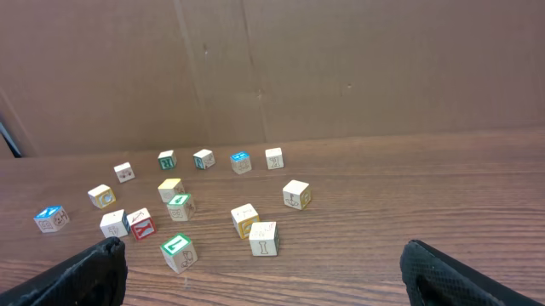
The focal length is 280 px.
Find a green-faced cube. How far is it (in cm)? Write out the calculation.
Position in the image: (180, 206)
Endpoints: (167, 207), (195, 207)
Size in the image = 195 - 167 = 28 px
True size ≈ 4.2 cm
Depth = focal length · true size / size in the image = 280 · 4.2 / 28 = 42.0 cm
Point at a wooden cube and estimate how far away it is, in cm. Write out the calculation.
Position in the image: (176, 249)
Endpoints: (170, 239), (189, 266)
Size in the image = √((189 - 170)² + (266 - 239)²) = 33 px
True size ≈ 4.2 cm
Depth = focal length · true size / size in the image = 280 · 4.2 / 33 = 35.6 cm
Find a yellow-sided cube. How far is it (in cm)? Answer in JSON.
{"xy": [100, 195], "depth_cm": 49.3}
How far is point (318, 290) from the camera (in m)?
0.285
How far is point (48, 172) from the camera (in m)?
0.712
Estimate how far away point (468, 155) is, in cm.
46.9
